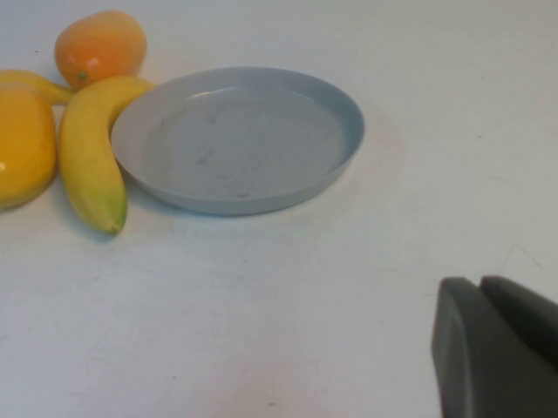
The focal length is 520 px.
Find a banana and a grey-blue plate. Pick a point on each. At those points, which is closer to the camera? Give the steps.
Banana: pixel (92, 162), depth: about 31.4 cm
Grey-blue plate: pixel (239, 140), depth: about 37.3 cm
Compare the depths: 31.4 < 37.3
Closer: banana
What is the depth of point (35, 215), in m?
0.32
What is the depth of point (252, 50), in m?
0.49
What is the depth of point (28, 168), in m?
0.32
